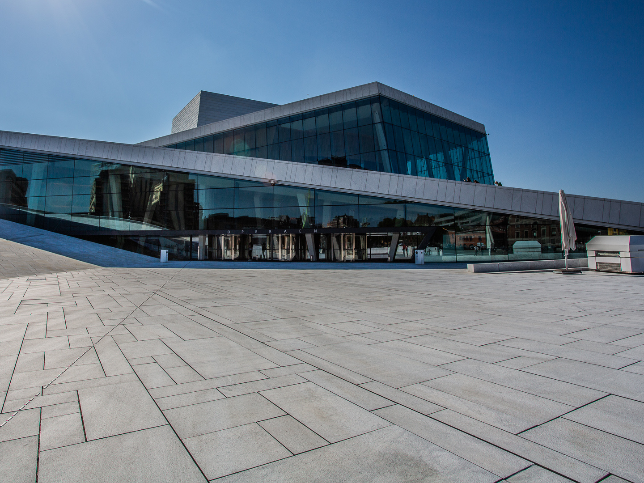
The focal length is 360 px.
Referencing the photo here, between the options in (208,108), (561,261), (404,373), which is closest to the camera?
(404,373)

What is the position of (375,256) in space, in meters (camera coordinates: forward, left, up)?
(23.80, -3.45, -1.00)

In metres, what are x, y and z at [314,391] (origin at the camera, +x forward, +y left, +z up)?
(3.01, 0.07, -1.27)

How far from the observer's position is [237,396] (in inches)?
112

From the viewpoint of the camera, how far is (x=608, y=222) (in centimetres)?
1994

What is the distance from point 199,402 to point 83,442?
83 centimetres

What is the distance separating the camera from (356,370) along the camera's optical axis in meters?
3.59

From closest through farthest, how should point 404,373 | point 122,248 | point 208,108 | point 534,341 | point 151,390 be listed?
point 151,390
point 404,373
point 534,341
point 122,248
point 208,108

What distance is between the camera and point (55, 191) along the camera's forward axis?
25.5 meters

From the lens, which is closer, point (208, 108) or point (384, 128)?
point (384, 128)

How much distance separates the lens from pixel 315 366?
3625 millimetres

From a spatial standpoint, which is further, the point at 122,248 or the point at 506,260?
the point at 122,248

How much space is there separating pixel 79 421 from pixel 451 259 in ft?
75.0

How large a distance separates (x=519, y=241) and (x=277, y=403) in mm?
22117

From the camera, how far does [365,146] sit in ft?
84.8

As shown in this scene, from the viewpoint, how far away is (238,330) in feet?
16.8

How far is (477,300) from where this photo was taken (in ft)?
26.9

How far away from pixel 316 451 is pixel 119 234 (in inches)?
1130

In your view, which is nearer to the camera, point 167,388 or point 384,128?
point 167,388

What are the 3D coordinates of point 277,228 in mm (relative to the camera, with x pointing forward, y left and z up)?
(24868, 3166, 908)

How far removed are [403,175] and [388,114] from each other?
6.72 meters

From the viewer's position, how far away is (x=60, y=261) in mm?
16186

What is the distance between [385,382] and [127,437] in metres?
2.13
